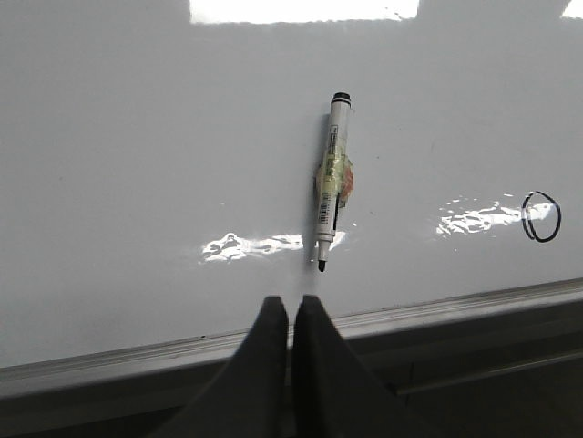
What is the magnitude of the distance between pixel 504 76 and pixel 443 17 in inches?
2.95

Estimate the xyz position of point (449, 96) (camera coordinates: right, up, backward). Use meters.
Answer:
(0.136, 0.090, -0.389)

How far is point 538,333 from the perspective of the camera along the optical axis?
0.42m

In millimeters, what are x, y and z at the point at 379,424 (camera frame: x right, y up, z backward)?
(12, -32, -64)

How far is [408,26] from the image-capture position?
390mm

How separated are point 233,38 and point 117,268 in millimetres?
193

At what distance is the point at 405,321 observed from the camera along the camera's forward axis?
0.35 m

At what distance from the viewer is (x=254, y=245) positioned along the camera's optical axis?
0.33 m

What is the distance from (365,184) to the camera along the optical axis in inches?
14.18

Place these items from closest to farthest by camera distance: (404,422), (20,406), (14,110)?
1. (404,422)
2. (20,406)
3. (14,110)

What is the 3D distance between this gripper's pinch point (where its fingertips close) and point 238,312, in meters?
0.21

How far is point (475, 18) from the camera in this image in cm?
40.3

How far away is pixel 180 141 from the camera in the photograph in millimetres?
331

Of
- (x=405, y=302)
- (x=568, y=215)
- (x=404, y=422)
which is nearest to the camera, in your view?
(x=404, y=422)

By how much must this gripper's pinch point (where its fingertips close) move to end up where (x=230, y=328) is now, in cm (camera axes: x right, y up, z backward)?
(-4.3, -5.7, -20.4)

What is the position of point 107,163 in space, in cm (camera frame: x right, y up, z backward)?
(-12.9, 2.6, -31.7)

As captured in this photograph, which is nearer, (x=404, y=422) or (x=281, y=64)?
(x=404, y=422)

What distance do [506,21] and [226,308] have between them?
13.75 inches

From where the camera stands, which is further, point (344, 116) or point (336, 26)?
point (336, 26)

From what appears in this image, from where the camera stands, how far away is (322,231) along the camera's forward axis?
32.4 centimetres

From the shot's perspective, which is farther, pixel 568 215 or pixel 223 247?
pixel 568 215

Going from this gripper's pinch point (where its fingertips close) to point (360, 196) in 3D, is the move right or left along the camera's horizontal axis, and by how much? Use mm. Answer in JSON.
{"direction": "right", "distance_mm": 55}

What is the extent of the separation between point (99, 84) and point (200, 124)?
0.07m

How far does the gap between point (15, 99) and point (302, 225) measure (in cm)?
21.8

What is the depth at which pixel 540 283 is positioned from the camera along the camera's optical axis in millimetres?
385

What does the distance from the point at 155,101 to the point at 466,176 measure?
0.26 meters

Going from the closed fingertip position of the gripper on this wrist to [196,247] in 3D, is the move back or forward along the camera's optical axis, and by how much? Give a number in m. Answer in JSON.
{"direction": "forward", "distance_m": 0.206}
